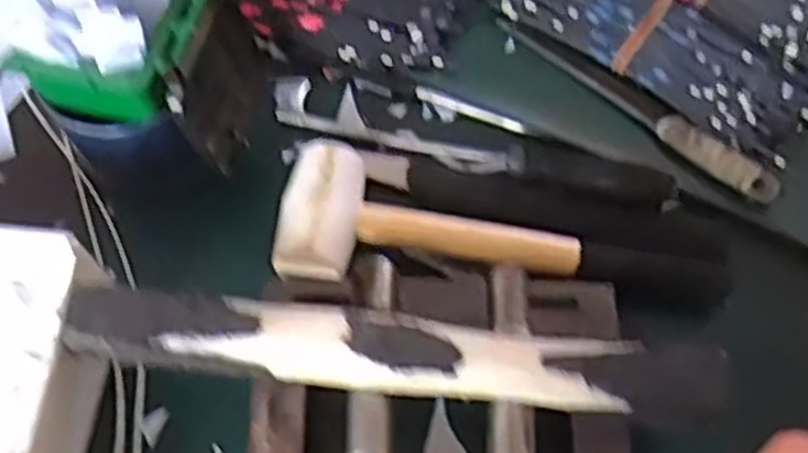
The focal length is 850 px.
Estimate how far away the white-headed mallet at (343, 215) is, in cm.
49.8
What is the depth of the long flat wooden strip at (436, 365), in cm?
40.9
